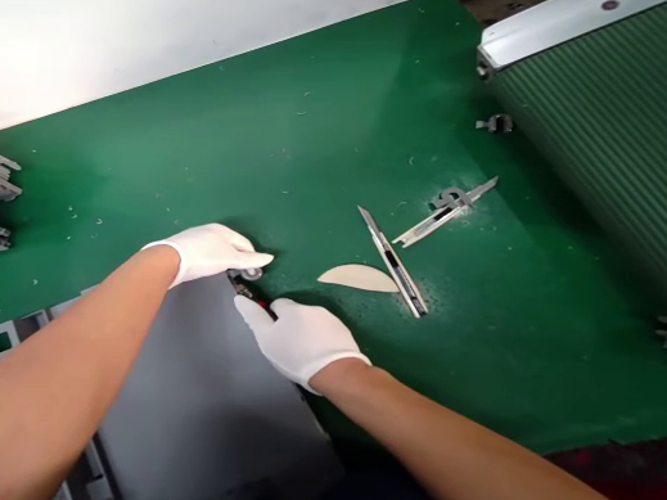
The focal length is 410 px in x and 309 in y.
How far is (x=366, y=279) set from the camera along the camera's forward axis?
0.52m

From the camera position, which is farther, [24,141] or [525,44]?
[24,141]

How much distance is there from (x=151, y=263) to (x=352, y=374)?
0.721 feet

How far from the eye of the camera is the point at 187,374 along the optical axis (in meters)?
0.48

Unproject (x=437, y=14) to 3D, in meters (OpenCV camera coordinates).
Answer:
(0.153, -0.451, 0.551)

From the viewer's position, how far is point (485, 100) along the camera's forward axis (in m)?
0.55

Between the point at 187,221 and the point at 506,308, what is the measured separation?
1.318 feet

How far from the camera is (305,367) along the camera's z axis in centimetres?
41.6

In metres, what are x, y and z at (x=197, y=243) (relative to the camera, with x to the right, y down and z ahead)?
(-0.136, -0.008, 0.395)

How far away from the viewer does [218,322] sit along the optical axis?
1.561 feet

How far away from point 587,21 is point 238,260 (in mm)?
470

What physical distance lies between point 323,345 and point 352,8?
0.59 m

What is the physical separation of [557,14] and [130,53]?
505 mm

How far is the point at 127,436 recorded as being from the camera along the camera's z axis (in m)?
0.48

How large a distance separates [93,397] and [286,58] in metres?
0.57

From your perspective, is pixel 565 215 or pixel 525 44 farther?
pixel 565 215

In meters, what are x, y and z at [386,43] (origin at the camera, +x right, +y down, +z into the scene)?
(0.079, -0.396, 0.552)

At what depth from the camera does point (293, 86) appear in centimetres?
54.2

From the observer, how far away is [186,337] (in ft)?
1.57

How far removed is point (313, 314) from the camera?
45.3 cm
